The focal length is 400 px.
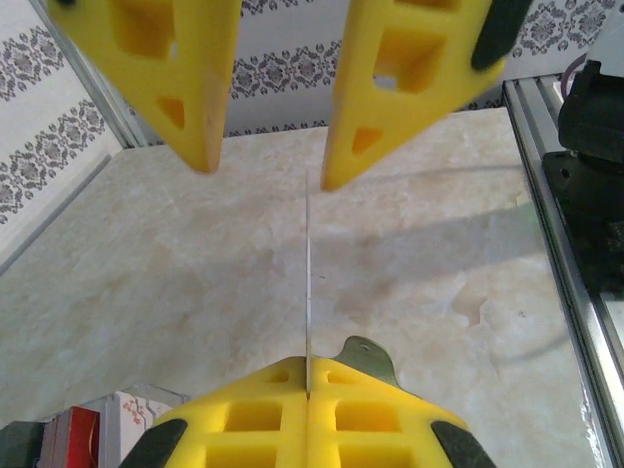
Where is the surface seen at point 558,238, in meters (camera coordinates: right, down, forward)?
(0.237, 0.004, 0.379)

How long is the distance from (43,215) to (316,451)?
760 mm

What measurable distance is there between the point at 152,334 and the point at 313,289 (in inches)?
6.99

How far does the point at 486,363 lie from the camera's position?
1.018 feet

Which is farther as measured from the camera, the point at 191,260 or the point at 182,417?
the point at 191,260

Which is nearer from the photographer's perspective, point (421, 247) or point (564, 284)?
point (564, 284)

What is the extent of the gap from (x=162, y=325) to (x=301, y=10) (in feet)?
1.66

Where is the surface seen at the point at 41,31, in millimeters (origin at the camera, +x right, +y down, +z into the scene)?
(-467, -350, 666)

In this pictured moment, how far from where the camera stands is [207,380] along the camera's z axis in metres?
0.36

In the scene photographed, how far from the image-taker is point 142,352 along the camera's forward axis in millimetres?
397

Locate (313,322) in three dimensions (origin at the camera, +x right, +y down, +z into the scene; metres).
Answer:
(0.001, 0.085, 0.377)

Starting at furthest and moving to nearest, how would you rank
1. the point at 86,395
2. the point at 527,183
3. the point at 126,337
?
1. the point at 527,183
2. the point at 126,337
3. the point at 86,395

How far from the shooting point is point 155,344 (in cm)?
40.0

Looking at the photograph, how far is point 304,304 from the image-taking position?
15.54 inches

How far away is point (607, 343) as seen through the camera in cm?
30.0

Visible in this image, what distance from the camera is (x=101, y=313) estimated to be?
17.85 inches

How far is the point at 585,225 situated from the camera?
1.233ft

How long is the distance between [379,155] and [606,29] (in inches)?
12.42

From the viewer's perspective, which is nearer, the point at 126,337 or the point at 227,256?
the point at 126,337

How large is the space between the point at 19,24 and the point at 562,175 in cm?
82.8

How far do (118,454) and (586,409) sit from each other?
1.061ft

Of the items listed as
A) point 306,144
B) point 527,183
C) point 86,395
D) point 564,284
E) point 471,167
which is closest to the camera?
point 564,284

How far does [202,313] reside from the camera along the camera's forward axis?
41.7 centimetres
